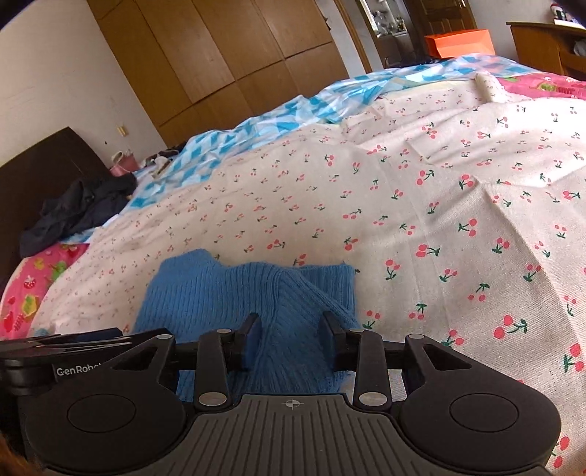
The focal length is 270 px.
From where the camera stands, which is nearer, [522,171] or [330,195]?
[522,171]

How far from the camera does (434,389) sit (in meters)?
0.056

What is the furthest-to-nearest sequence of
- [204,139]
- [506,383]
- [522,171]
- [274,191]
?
1. [204,139]
2. [274,191]
3. [522,171]
4. [506,383]

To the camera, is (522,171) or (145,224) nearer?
(522,171)

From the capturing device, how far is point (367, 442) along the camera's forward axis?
0.044m

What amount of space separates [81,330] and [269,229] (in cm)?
33.8

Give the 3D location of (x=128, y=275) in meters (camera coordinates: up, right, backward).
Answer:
(-0.037, -0.271, -0.390)

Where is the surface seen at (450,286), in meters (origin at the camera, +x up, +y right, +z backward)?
(-0.021, 0.097, -0.148)

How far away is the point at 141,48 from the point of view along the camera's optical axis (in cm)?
156.2

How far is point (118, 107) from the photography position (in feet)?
5.312

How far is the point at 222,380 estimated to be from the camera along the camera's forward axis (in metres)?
0.063

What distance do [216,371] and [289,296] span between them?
8.4 cm

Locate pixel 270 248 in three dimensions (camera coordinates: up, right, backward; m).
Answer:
(0.005, -0.023, -0.270)

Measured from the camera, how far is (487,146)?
0.229m

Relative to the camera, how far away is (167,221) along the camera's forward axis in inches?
17.12

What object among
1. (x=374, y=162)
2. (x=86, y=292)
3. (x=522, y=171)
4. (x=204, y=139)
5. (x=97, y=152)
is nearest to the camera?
(x=522, y=171)

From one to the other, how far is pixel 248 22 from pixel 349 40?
0.982 metres

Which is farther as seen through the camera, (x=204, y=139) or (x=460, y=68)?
(x=204, y=139)

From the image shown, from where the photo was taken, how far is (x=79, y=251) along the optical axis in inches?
26.58

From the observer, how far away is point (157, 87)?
5.968 ft

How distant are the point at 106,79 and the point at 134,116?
45.3 cm

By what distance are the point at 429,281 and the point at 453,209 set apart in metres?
0.062

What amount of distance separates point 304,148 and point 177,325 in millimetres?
291
